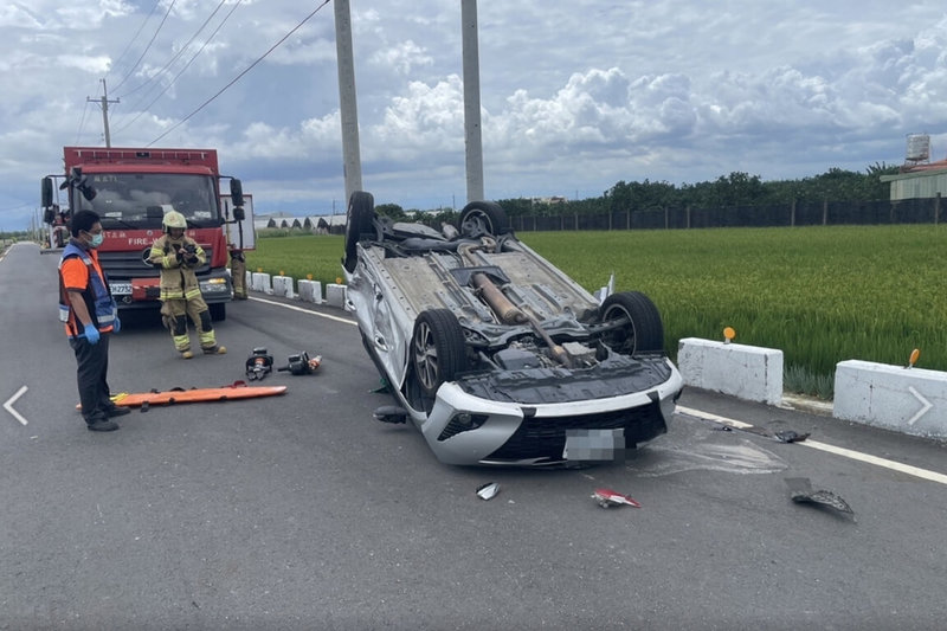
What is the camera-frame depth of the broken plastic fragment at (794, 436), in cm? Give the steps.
Edge pixels: (774, 435), (810, 435)
True span across the line of sight ≈ 26.2 cm
Span in pixels = 810 − 774 = 36 px
Focal length ≈ 750 px
Depth = focal length × true span / span in pixels = 750 × 26.2 / 36 = 545.8 cm
